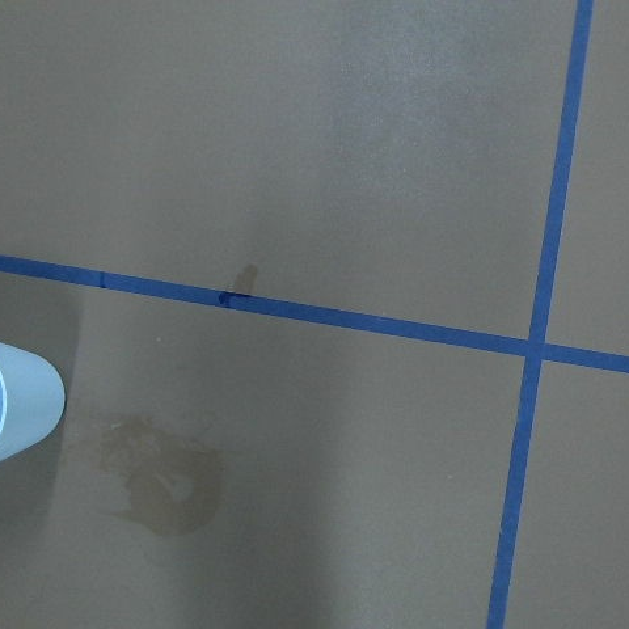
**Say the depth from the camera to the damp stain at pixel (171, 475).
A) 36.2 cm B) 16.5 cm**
A) 36.2 cm

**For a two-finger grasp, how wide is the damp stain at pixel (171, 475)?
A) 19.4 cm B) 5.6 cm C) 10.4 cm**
B) 5.6 cm

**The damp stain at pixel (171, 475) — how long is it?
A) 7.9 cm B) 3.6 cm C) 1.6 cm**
A) 7.9 cm

